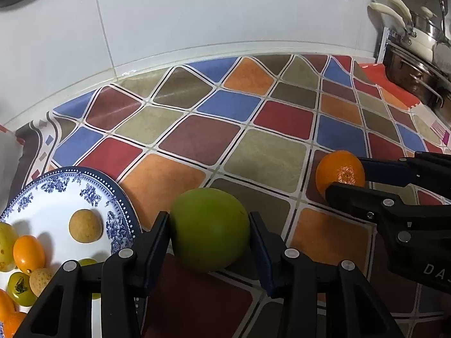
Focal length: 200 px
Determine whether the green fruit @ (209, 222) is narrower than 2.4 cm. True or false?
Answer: false
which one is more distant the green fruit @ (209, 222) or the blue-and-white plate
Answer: the blue-and-white plate
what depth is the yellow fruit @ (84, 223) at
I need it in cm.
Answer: 12.1 cm
